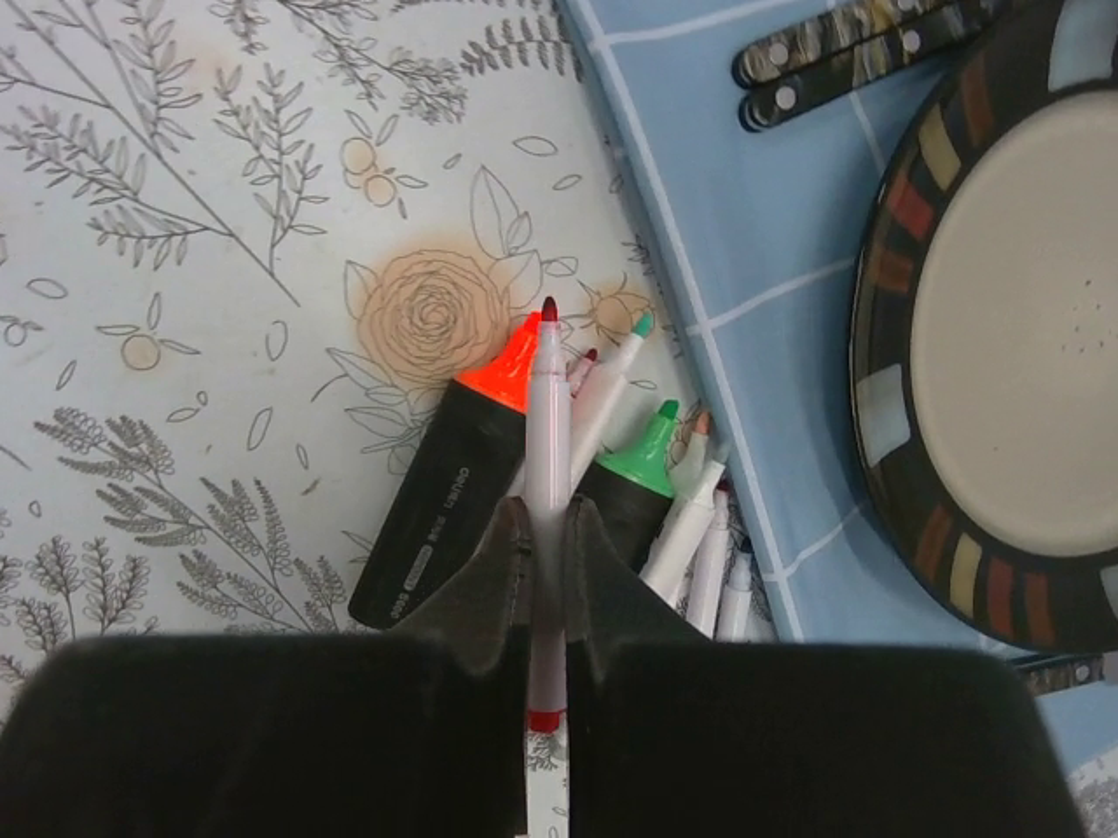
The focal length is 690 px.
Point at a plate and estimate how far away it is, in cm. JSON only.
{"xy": [984, 330], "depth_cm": 22.9}
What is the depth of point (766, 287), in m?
0.210
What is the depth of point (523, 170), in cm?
19.5
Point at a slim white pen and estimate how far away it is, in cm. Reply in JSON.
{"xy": [549, 391], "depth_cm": 13.5}
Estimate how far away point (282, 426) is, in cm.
18.8
